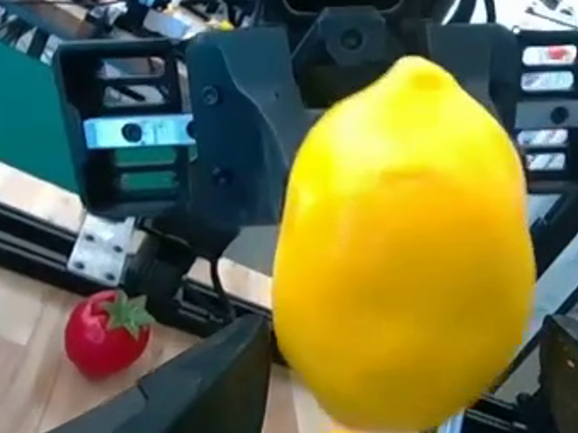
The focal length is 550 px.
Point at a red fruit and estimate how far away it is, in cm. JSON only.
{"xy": [107, 328], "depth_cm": 44.5}
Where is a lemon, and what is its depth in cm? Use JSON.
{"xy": [402, 279], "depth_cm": 9.1}
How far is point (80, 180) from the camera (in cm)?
18.2
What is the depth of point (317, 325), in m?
0.10
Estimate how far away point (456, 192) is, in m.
0.09
